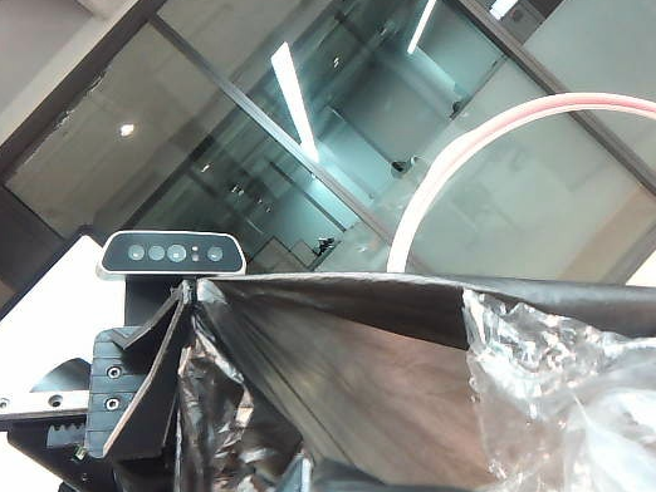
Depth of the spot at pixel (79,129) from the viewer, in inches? 115.8 inches
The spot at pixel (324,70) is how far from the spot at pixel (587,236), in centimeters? 170.6 centimeters
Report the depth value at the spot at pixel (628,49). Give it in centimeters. 268.3 centimeters
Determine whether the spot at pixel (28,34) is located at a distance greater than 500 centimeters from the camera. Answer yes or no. No
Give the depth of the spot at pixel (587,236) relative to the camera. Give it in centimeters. 280.9 centimeters
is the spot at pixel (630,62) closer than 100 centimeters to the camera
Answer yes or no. No
